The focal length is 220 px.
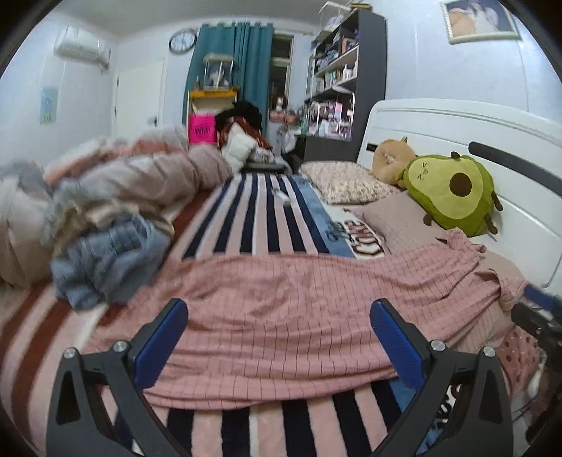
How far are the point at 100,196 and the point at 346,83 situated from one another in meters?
1.803

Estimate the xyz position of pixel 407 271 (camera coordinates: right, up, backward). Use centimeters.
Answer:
(29.6, -8.2, -42.8)

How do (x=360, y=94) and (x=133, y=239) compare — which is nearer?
(x=133, y=239)

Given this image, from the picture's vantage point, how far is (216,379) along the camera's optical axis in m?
0.212

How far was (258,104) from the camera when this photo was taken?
2.431m

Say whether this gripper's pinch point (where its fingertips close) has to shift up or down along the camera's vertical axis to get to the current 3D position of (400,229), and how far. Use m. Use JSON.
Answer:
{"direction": "up", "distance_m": 0.055}

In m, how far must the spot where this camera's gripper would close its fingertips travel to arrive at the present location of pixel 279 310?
0.244

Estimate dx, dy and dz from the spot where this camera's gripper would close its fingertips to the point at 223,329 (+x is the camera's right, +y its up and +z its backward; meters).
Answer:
(-0.080, -0.100, -0.153)

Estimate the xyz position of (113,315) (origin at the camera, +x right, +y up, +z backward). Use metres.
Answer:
(-0.298, -0.142, -0.281)

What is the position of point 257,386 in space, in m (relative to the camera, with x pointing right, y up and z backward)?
(-0.026, -0.179, -0.211)

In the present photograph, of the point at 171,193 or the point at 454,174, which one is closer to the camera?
the point at 454,174

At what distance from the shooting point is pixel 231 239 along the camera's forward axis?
0.585m

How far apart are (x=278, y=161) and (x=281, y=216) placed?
1416 mm

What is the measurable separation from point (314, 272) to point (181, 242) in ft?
1.156

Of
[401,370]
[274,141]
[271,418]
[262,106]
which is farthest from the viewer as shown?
[274,141]

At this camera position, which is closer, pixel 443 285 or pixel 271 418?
pixel 271 418

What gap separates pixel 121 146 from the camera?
1.925 ft

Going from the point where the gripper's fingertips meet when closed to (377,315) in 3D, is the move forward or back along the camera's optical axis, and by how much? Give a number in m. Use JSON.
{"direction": "back", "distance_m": 0.028}

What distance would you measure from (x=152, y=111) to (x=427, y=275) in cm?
341.6

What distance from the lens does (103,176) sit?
1.551 ft

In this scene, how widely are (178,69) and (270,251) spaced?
3111mm

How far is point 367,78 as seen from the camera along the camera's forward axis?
116.0cm

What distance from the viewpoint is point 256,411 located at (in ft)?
0.646

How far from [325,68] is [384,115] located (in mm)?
1181

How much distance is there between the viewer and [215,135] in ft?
7.698

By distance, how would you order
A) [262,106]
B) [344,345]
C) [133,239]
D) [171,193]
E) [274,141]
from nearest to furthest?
[344,345] < [133,239] < [171,193] < [262,106] < [274,141]

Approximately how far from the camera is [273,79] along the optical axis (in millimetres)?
2426
